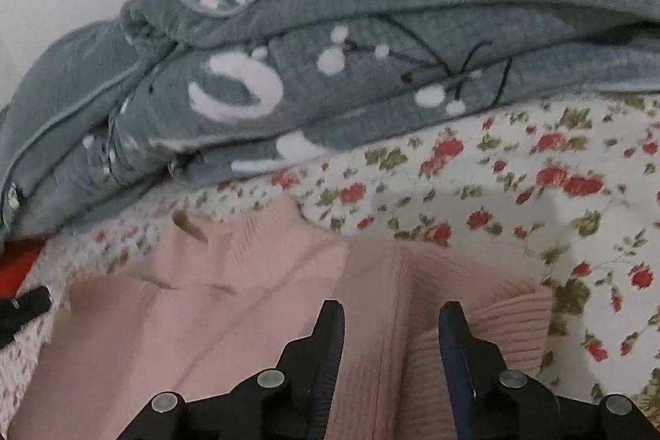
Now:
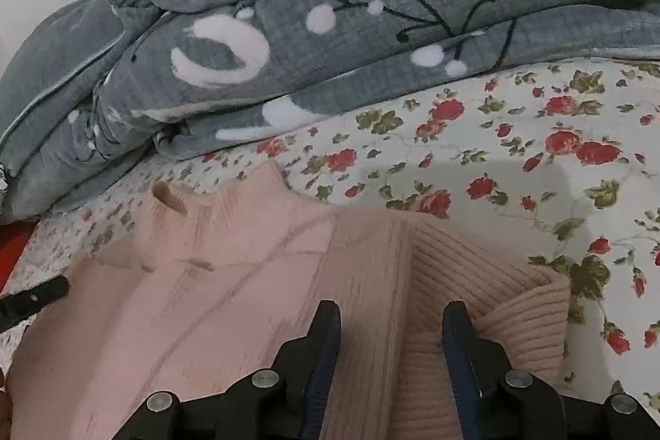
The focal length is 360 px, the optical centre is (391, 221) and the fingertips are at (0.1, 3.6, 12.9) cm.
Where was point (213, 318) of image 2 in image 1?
[230, 339]
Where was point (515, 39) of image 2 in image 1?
[510, 79]
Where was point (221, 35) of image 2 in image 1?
[237, 72]
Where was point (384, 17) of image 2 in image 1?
[390, 60]
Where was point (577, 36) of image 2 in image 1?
[567, 74]
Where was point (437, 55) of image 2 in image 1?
[438, 95]
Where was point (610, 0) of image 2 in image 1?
[600, 36]
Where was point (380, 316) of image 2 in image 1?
[385, 330]
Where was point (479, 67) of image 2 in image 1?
[478, 105]
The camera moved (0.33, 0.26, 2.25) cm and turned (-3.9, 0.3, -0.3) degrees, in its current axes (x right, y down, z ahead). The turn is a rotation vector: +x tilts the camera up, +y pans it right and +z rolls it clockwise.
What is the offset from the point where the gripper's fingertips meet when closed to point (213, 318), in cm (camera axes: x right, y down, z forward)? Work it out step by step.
Match in image 1: (230, 339)
Lens distortion: too large to triangulate
Estimated depth ≈ 14.3 cm
Right of the camera ≈ -8.0 cm
Down from the camera ≈ 4.4 cm
Offset = (right, down, depth) - fingertips = (-8.0, 4.4, 14.3) - (0.1, 3.6, 12.9) = (-8.1, 0.8, 1.4) cm
Between the fingers? no
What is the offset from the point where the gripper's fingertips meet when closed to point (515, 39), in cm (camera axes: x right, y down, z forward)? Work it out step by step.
Match in image 1: (510, 79)
Lens distortion: too large to triangulate
Estimated depth ≈ 20.6 cm
Right of the camera ≈ 8.2 cm
Down from the camera ≈ -12.0 cm
Offset = (right, down, depth) - fingertips = (8.2, -12.0, 20.6) - (0.1, 3.6, 12.9) = (8.1, -15.6, 7.7) cm
Between the fingers? no
